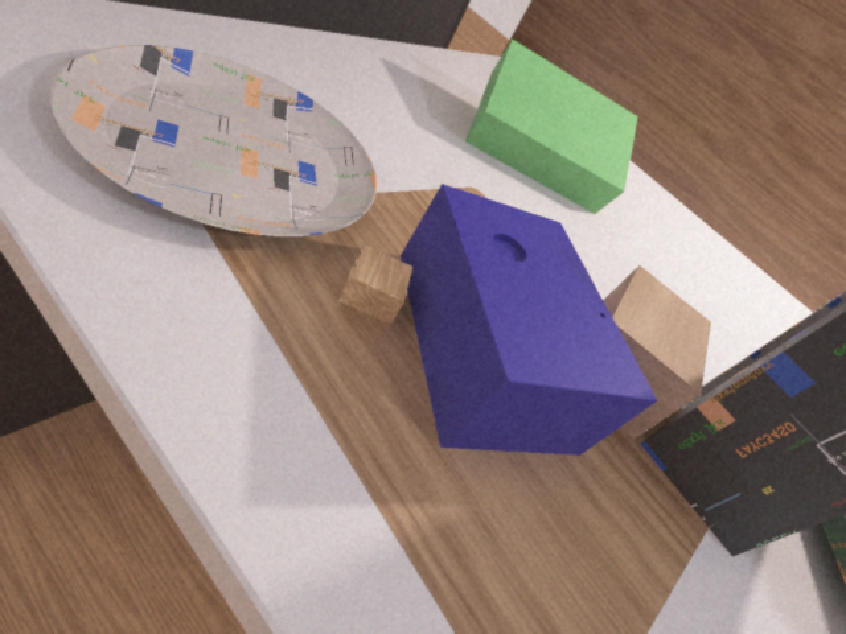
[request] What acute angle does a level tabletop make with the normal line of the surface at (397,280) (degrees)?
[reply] 90°.
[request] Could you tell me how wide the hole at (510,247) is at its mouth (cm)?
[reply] 2.3 cm.
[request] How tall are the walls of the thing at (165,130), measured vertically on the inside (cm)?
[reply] 1.1 cm.
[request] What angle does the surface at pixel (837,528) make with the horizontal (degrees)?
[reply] 70°.
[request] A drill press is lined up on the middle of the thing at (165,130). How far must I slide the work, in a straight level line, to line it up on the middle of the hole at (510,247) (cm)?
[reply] 18.3 cm.
